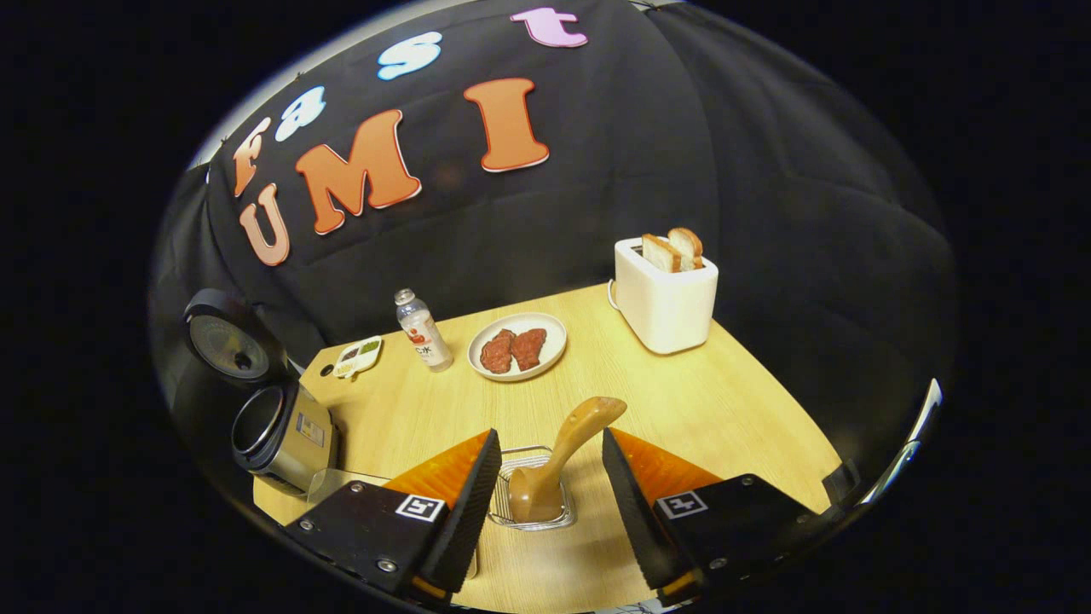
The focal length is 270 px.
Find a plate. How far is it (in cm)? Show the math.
Location: (516, 322)
Edges: (470, 363), (566, 331)
Span in pixels = √((566 − 470)² + (363 − 331)²) = 101 px
Actual span ≈ 19.1 cm
Distance = focal length × actual span ÷ span in pixels = 270 × 19.1 ÷ 101 = 51.1 cm
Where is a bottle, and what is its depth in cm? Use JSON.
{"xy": [414, 316], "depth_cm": 43.9}
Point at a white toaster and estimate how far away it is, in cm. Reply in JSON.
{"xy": [665, 301], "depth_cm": 34.6}
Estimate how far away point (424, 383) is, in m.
0.476
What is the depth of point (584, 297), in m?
0.632
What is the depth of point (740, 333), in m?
0.650
